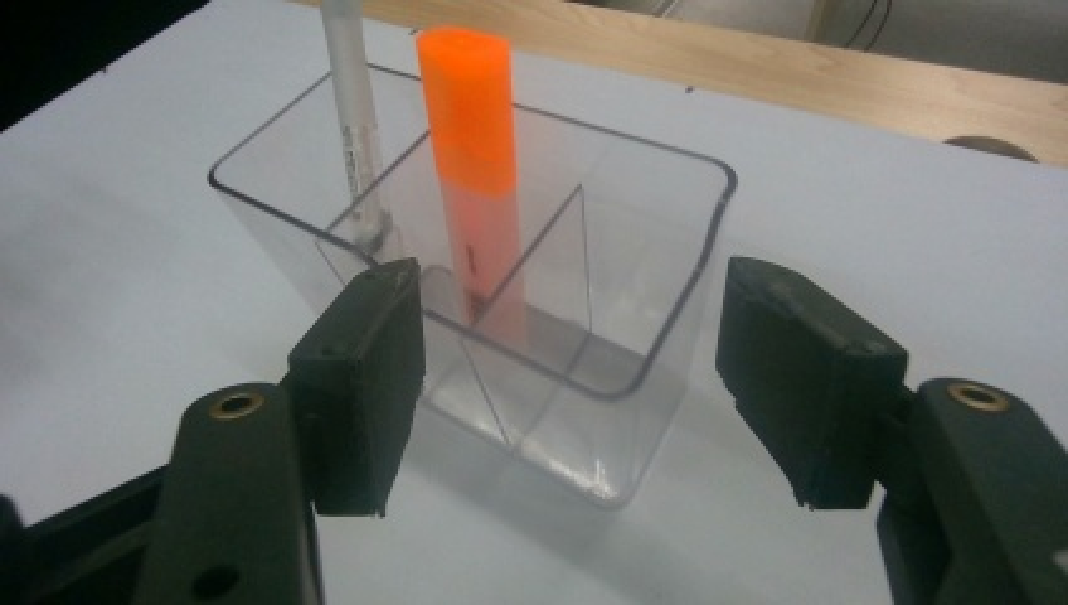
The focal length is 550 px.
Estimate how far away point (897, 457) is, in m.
0.07
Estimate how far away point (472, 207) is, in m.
0.16
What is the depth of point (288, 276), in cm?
17.4
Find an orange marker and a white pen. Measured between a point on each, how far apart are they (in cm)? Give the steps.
Orange marker: pixel (472, 162), depth ≈ 15.0 cm
White pen: pixel (353, 124), depth ≈ 17.1 cm
Difference across the image ≈ 4.3 cm
Depth difference = 17.1 − 15.0 = 2.1 cm
Total distance = √(difference across the image² + depth difference²) = √(4.3² + 2.1²) = 4.8 cm
